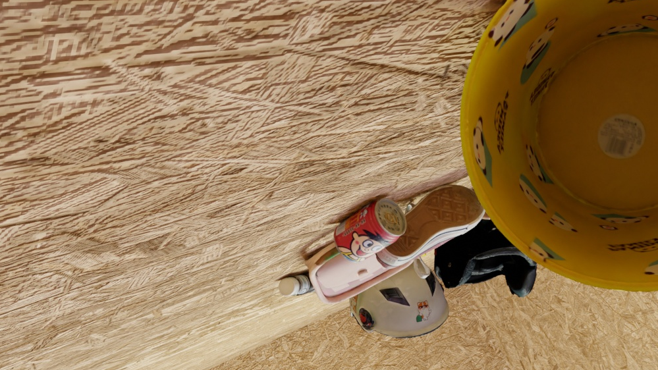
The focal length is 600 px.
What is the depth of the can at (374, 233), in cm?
87.9
